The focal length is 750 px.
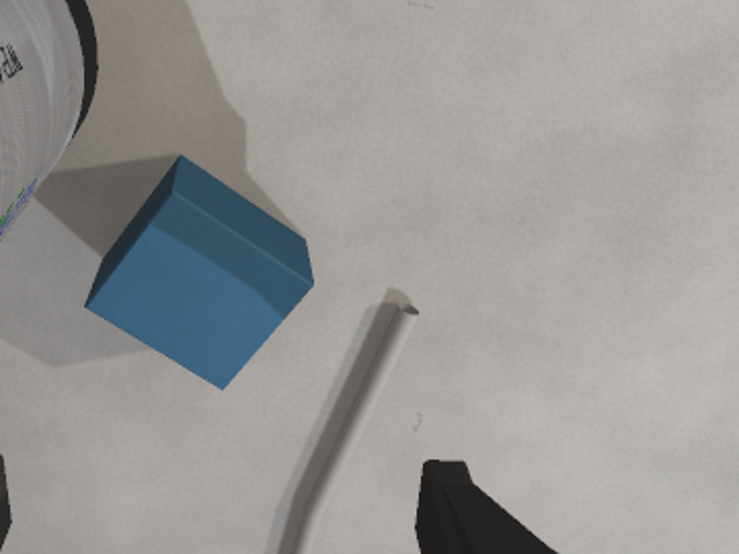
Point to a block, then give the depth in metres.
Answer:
(202, 273), 0.143 metres

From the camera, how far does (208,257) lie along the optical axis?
0.14 m

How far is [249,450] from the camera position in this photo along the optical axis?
19.2cm

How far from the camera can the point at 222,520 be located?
201 mm

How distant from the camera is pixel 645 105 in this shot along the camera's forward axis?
165 millimetres

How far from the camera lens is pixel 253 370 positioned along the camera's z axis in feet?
0.59

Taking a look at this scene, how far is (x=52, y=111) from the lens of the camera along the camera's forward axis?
0.11 metres

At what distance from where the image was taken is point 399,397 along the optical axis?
191 mm

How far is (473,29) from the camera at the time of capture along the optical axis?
152mm
